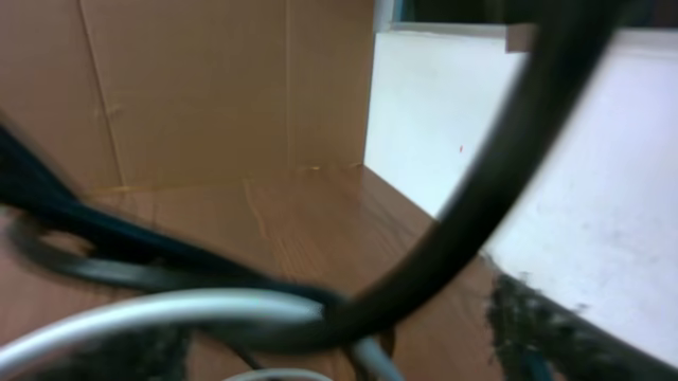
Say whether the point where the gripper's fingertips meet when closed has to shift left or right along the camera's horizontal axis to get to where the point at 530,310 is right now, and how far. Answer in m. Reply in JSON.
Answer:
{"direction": "right", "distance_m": 0.044}

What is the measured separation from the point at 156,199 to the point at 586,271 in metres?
0.78

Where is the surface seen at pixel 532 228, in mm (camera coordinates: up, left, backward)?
(-60, -299, -520)

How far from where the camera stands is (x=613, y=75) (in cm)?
39.9

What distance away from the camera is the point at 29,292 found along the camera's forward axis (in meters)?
0.48

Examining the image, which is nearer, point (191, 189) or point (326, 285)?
point (326, 285)

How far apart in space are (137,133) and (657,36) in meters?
0.86

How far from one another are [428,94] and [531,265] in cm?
37.3

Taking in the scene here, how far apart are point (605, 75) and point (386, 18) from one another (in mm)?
542

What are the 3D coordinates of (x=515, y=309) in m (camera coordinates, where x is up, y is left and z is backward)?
(-0.029, -0.043, -0.082)

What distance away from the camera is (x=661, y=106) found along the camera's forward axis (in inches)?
14.29

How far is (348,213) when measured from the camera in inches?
28.65

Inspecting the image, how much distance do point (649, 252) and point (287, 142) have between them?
2.317 feet

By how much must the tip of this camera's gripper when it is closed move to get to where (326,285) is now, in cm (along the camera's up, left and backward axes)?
(-11.3, 1.4, -43.2)

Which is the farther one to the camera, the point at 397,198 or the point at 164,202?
the point at 397,198

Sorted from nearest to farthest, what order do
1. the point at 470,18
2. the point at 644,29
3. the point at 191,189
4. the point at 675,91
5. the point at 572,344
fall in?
the point at 572,344
the point at 675,91
the point at 644,29
the point at 470,18
the point at 191,189

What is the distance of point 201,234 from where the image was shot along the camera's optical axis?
2.063ft

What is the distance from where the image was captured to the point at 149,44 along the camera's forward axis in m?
0.67

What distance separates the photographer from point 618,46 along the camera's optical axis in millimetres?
397

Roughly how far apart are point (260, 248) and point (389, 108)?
0.46 meters

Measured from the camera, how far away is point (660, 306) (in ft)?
1.26

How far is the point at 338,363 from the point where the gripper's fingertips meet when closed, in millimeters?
354

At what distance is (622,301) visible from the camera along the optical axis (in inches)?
16.47

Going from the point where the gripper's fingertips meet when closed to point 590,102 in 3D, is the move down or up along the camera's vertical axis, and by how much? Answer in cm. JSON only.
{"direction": "up", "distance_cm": 14.3}

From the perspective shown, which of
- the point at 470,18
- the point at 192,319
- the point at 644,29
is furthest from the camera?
the point at 470,18

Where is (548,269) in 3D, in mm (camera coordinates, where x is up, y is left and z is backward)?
(-119, -313, -502)
